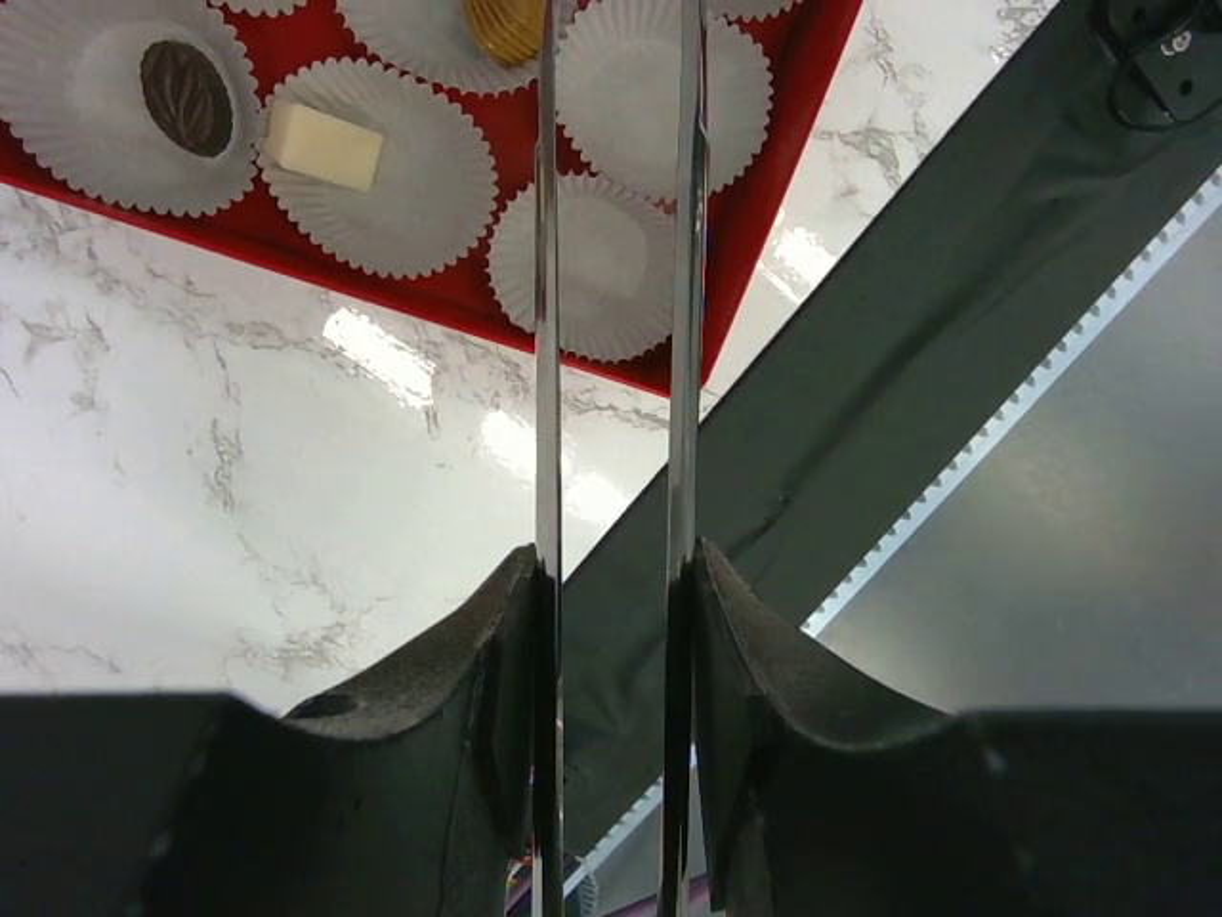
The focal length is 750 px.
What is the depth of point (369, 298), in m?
0.241
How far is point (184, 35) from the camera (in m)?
0.243
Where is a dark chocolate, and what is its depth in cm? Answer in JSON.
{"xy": [188, 106], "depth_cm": 25.0}
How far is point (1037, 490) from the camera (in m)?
0.387
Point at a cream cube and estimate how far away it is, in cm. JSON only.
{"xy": [316, 144], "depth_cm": 24.9}
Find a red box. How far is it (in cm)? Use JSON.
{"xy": [804, 39], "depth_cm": 26.1}
